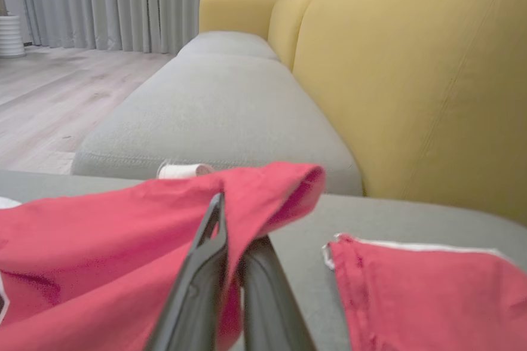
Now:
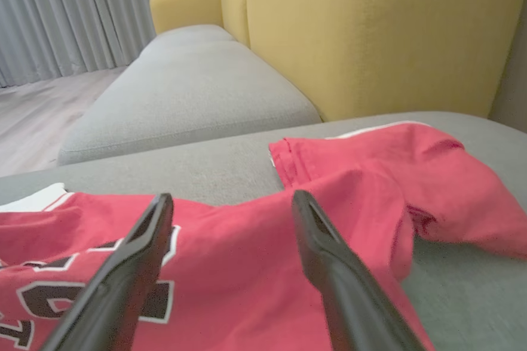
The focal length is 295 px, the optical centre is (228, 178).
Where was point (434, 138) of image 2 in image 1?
[523, 290]
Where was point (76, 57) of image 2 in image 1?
[115, 33]
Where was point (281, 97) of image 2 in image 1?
[325, 148]
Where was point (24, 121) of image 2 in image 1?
[49, 87]
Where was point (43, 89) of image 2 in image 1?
[75, 57]
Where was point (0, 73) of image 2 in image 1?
[36, 31]
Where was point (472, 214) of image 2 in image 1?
out of view
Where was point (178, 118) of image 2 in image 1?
[213, 146]
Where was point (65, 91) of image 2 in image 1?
[96, 64]
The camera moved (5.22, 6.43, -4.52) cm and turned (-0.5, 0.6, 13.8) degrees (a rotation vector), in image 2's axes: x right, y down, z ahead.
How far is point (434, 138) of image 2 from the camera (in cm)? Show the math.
Same point in image 1: (523, 290)
Lens distortion: too large to triangulate
Depth by eye: about 26.6 cm
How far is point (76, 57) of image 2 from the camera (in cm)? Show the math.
Same point in image 1: (115, 33)
Lens distortion: small
Corrected for the turn = (115, 33) rotated by (0.5, -0.6, -13.8) degrees = (79, 61)
Shift in y = 61 - 57 = 4 px, too small to triangulate
Depth by eye: about 335.2 cm
